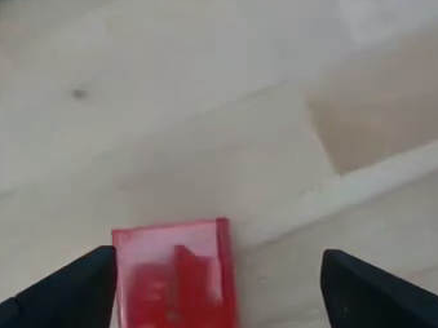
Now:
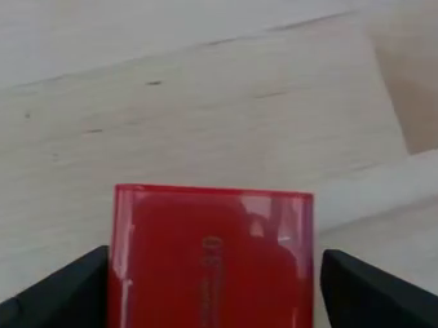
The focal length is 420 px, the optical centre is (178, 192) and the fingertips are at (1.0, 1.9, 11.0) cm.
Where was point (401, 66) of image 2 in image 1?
[330, 112]
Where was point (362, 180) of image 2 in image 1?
[305, 198]
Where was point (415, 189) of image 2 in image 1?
[344, 200]
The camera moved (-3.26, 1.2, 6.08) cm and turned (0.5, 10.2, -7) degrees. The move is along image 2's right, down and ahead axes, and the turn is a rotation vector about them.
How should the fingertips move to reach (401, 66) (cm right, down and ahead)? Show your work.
Same point in image 1: (330, 112)
Lens distortion: small
With the camera's turn undone = (330, 112) rotated by (-0.5, -10.2, 7) degrees = (258, 133)
Disparity in x = 258 - 401 = -143 px
Pixels from centre = 258 - 178 = 80 px
Depth = (focal length · move right - pixels from centre · move ahead) / disparity = (420 · (-3.26) - 80 · 6.08) / (-143) = (-1369.2 - 486.4) / (-143) = -1855.6 / (-143) = 13.0 cm
Right of the camera = (x - centre x) · depth / focal length = (401 - 178) · 13.0 / 420 = 6.9 cm
Down from the camera = (y - centre y) · depth / focal length = (66 - 192) · 13.0 / 420 = -3.9 cm
From the fingertips = (right, down, depth) - fingertips = (6.9, -3.9, 13.0) - (1.0, 1.9, 11.0) = (5.9, -5.8, 2.0) cm
Between the fingers? no
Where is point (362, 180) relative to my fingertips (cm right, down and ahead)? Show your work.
Same point in image 1: (305, 198)
Lens distortion: small
With the camera's turn undone = (305, 198) rotated by (-0.5, -10.2, 7) degrees = (225, 212)
Disparity in x = 225 - 362 = -137 px
Pixels from centre = 225 - 178 = 47 px
Depth = (focal length · move right - pixels from centre · move ahead) / disparity = (420 · (-3.26) - 47 · 6.08) / (-137) = (-1369.2 - 285.76) / (-137) = -1654.96 / (-137) = 12.1 cm
Right of the camera = (x - centre x) · depth / focal length = (362 - 178) · 12.1 / 420 = 5.3 cm
Down from the camera = (y - centre y) · depth / focal length = (180 - 192) · 12.1 / 420 = -0.3 cm
From the fingertips = (right, down, depth) - fingertips = (5.3, -0.3, 12.1) - (1.0, 1.9, 11.0) = (4.3, -2.2, 1.1) cm
Between the fingers? no
